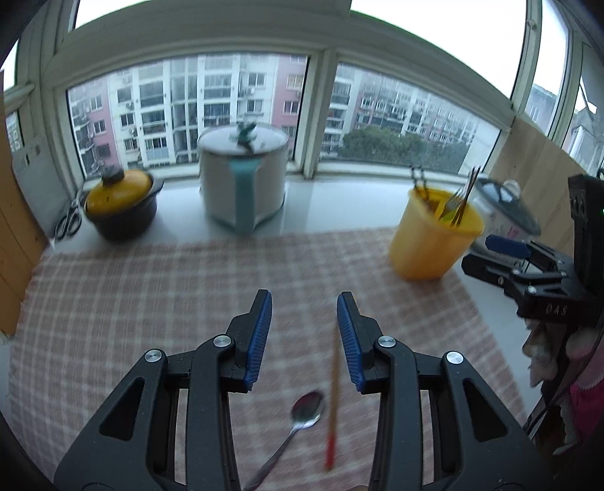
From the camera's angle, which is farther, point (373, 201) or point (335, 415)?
point (373, 201)

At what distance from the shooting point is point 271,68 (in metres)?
0.43

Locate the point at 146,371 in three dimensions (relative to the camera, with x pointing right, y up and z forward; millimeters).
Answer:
(-53, -45, 56)

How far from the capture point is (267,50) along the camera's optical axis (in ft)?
1.21

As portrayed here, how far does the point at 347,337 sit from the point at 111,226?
1.398 ft

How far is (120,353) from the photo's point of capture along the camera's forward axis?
216 mm

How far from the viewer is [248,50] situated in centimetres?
36.0

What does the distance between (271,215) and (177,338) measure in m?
0.28

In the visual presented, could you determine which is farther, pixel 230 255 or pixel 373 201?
pixel 373 201

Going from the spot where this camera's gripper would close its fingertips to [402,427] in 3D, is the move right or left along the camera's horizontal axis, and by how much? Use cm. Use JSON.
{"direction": "right", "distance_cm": 2.6}

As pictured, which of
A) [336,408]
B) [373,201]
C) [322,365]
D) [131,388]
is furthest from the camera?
[373,201]

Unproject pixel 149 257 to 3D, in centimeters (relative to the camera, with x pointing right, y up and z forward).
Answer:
(-26.7, -3.3, 34.0)

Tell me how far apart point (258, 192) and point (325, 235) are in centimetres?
15.3

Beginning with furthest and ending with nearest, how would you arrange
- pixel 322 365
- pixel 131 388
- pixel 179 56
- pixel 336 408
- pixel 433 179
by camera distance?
pixel 433 179 → pixel 179 56 → pixel 322 365 → pixel 336 408 → pixel 131 388

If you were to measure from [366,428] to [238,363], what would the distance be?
0.25 metres

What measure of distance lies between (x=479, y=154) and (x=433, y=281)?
78.7 cm

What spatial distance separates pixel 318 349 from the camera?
28.4 cm

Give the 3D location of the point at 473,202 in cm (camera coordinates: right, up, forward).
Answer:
(41.0, 8.6, 44.3)

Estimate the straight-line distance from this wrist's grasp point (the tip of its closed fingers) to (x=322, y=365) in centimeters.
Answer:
18.9

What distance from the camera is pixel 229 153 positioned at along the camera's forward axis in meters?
0.33

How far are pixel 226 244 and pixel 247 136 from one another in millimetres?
193

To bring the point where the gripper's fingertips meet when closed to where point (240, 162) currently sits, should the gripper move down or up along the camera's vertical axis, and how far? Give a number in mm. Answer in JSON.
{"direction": "up", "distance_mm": 149}

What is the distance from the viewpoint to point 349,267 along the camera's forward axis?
0.40 metres

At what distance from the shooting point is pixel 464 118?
616 millimetres

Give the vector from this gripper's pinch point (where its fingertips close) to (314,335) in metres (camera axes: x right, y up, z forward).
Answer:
(0.016, -0.098, 0.167)

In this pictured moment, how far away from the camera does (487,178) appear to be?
500 millimetres

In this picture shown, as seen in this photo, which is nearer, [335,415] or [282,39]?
[335,415]
